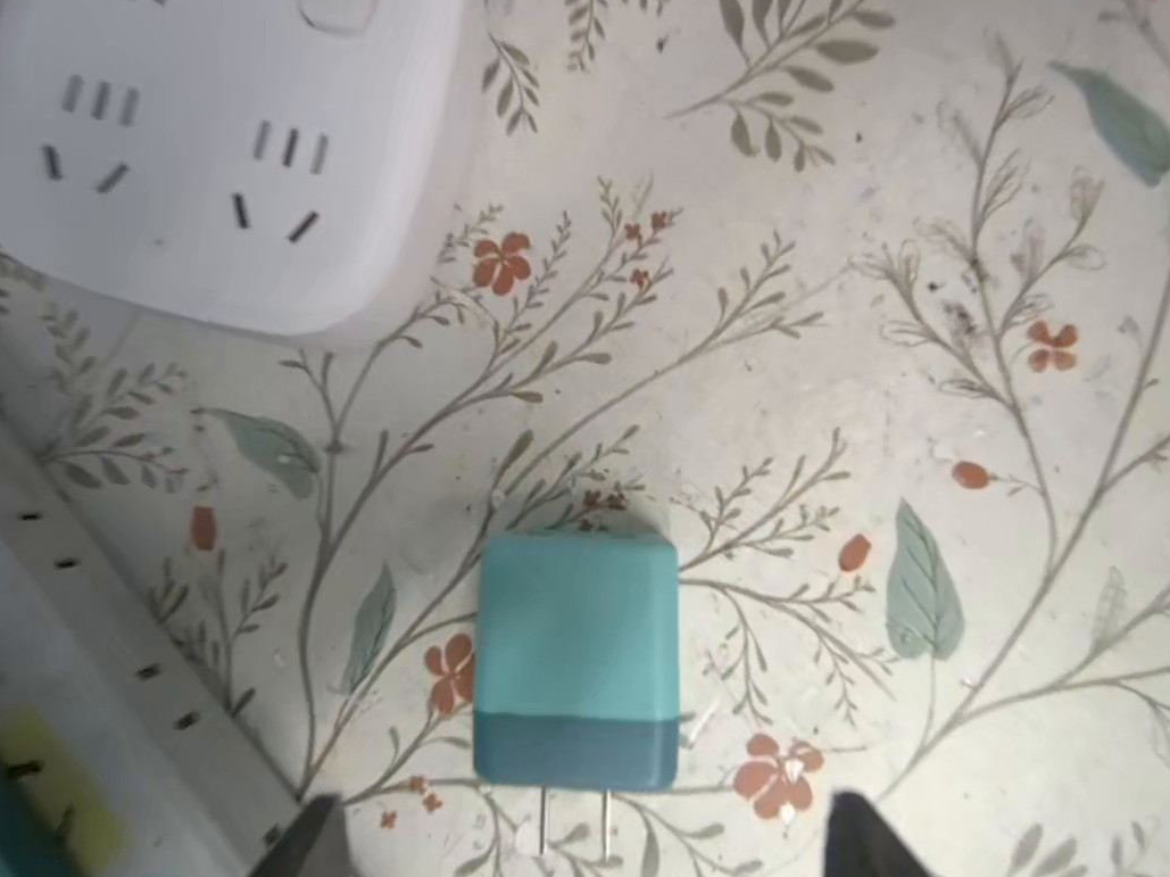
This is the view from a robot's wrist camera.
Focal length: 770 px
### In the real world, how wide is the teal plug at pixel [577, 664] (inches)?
1.6 in.

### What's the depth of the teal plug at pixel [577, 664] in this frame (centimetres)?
15.1 cm.

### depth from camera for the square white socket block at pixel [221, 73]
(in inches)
6.3 in.

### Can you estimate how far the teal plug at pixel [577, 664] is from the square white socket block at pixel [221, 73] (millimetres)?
135 mm.

